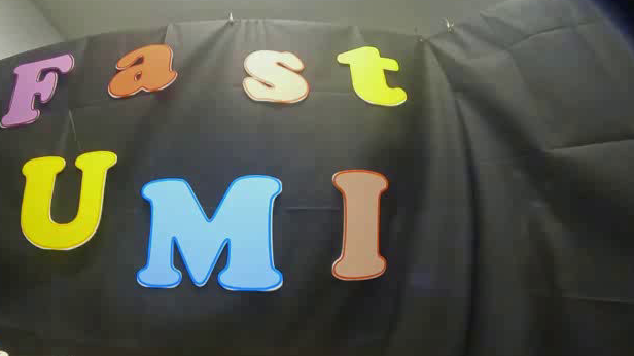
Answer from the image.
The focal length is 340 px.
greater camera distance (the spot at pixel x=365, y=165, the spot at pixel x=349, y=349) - The spot at pixel x=365, y=165.
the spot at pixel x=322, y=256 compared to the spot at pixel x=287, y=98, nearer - The spot at pixel x=322, y=256.
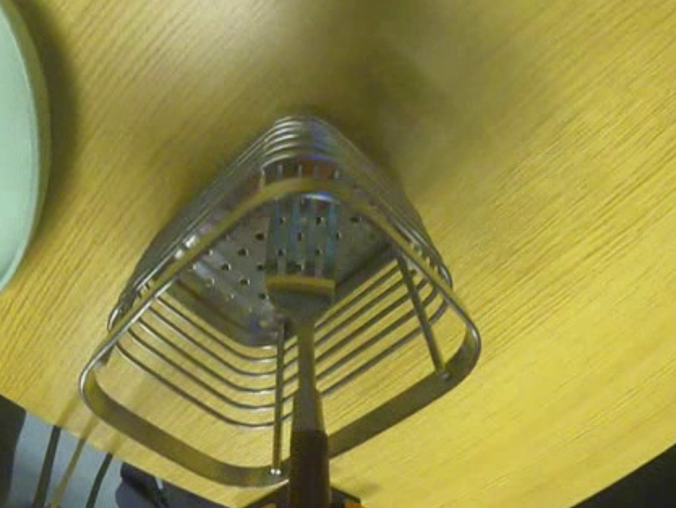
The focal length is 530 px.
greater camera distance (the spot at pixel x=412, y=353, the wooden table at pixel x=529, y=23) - The spot at pixel x=412, y=353.
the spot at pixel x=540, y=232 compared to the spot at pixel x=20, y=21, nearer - The spot at pixel x=20, y=21.
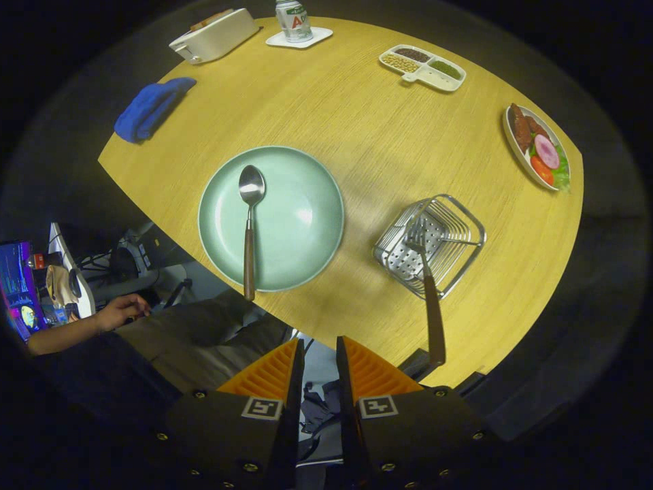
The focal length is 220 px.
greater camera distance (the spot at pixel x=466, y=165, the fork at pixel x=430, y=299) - The spot at pixel x=466, y=165.
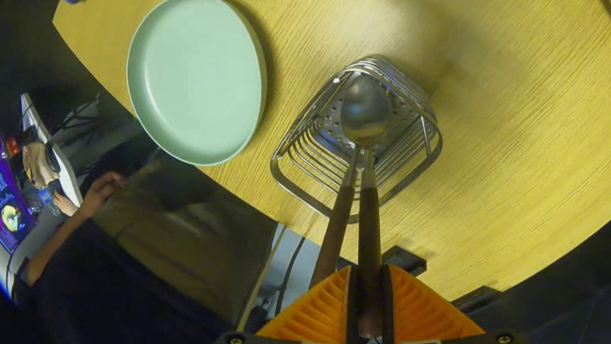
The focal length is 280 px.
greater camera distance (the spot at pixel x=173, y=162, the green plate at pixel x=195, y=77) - The spot at pixel x=173, y=162.
